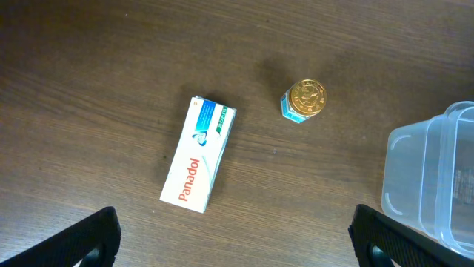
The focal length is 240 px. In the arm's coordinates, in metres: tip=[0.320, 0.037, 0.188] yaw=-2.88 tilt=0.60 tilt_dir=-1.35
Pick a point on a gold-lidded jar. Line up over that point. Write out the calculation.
Gold-lidded jar: at (305, 99)
Where the gripper would land: (232, 185)
Gap right in the picture: about 0.076 m
Gap up in the picture: about 0.095 m
Picture right, in the arm's axes = (cos(yaw), sin(yaw)) = (cos(-2.88), sin(-2.88)) = (-0.966, -0.259)
Picture up, in the arm's axes = (-sin(yaw), cos(yaw)) = (0.259, -0.966)
Move = gap right * picture right + gap up * picture up = 0.076 * (-0.966, -0.259) + 0.095 * (0.259, -0.966) = (-0.049, -0.111) m
Goal = tip + move = (0.320, 0.037) + (-0.049, -0.111) = (0.271, -0.074) m
Distance to move = sqrt((-0.049)^2 + (-0.111)^2) = 0.121 m
Lined up before the move (within 0.02 m)? 0.121 >= 0.02, so no
